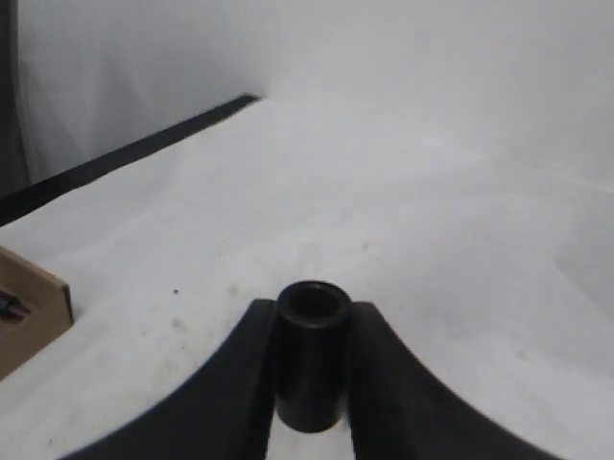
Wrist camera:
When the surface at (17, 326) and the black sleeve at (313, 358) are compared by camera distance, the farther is the surface at (17, 326).
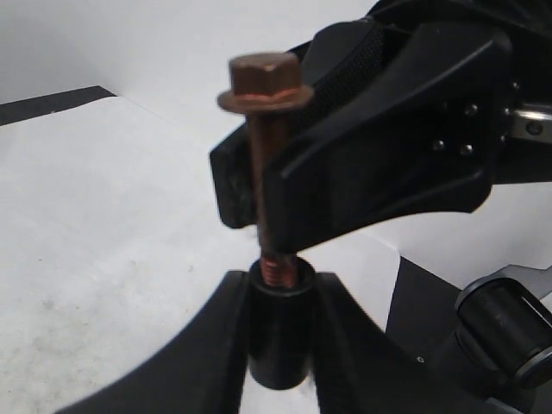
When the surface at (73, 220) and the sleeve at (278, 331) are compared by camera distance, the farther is the surface at (73, 220).
